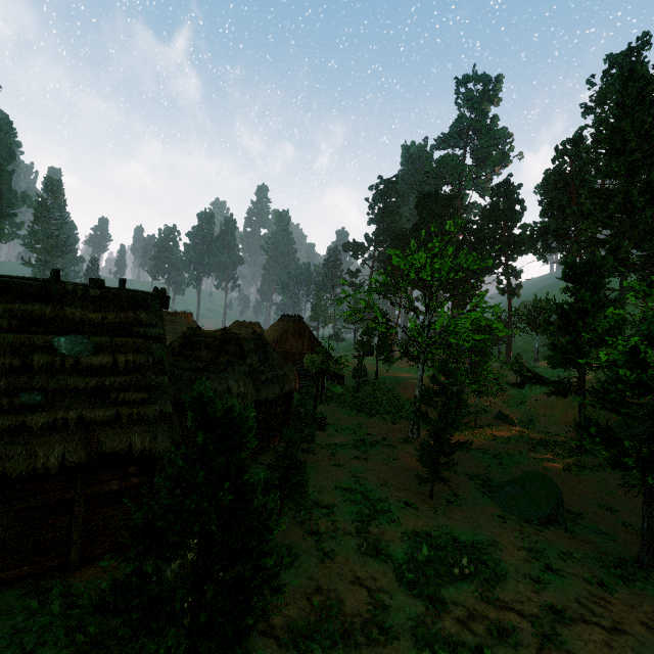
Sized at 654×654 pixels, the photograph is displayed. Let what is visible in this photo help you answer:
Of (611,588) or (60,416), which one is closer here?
(60,416)

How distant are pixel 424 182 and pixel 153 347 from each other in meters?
75.5

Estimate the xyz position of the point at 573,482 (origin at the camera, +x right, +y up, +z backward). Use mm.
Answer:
(13089, -8265, -17344)

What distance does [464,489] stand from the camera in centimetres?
1634

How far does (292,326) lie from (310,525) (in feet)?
95.1

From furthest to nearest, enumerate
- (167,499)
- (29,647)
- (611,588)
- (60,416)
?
(611,588), (60,416), (29,647), (167,499)

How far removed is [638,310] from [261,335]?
2703 inches

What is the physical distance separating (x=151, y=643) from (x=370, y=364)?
55211 mm

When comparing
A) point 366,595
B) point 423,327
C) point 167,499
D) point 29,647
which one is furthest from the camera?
point 423,327

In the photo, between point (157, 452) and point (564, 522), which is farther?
point (564, 522)

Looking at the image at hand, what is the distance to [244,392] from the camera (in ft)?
51.2

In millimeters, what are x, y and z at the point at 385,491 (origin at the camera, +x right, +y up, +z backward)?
(2794, -7798, -15547)

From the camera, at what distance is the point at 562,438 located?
25812 millimetres

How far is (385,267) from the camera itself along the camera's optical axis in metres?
63.4

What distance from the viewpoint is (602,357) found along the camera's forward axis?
14203mm

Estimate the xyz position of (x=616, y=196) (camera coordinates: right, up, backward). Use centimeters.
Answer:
(3228, 1452, -3644)

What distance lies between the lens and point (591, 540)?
13000 millimetres

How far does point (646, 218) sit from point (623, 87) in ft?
52.2

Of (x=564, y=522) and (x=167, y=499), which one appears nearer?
(x=167, y=499)

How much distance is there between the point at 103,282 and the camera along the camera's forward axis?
12.1 m

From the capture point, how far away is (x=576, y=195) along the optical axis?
152ft

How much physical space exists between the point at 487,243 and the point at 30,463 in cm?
5578

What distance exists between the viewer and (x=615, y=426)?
24719 mm
